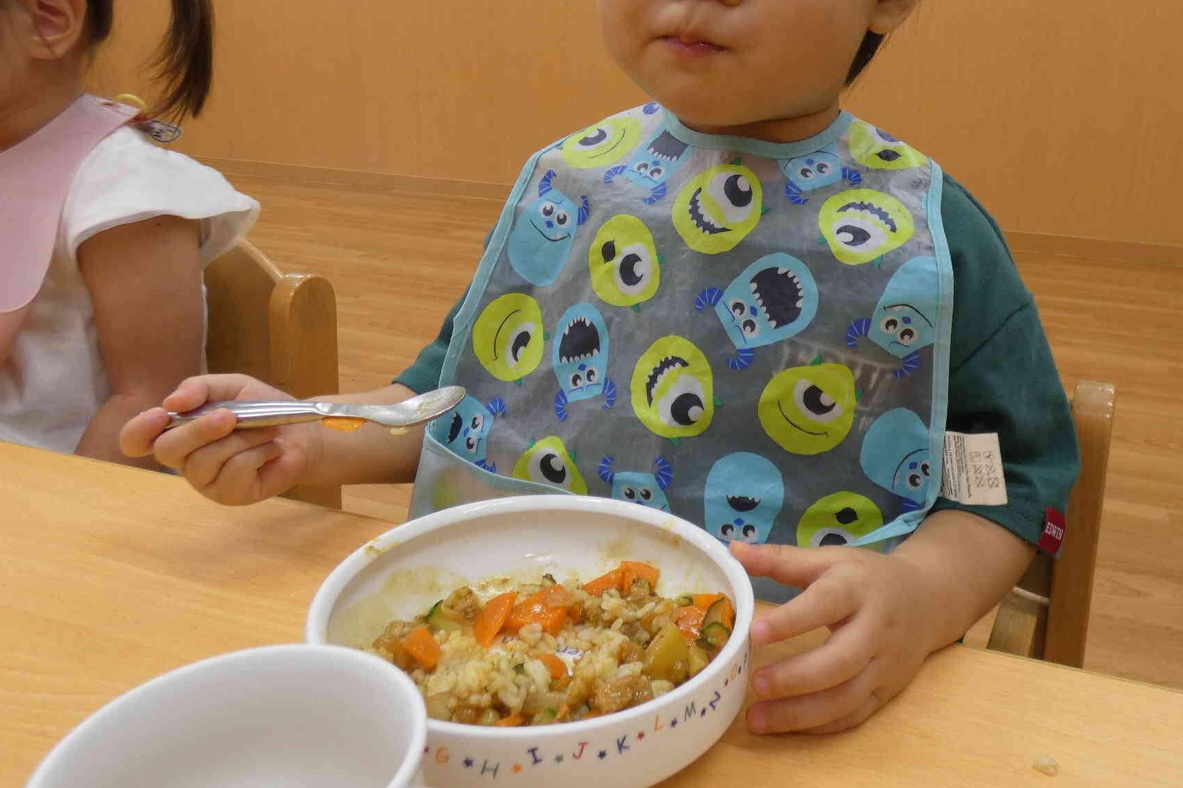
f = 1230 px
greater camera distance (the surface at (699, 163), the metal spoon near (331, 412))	The surface at (699, 163)
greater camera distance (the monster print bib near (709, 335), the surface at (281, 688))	The monster print bib near (709, 335)
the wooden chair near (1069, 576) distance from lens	557 mm
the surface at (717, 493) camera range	589 mm
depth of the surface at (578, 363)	629 mm
